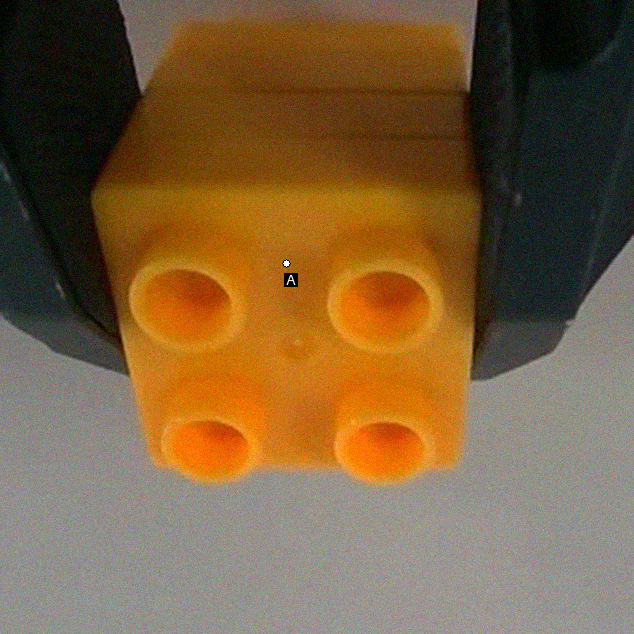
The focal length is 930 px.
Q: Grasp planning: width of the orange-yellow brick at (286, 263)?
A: 31 mm
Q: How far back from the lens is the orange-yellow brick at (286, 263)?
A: 77 mm
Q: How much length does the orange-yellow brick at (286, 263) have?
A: 46 mm
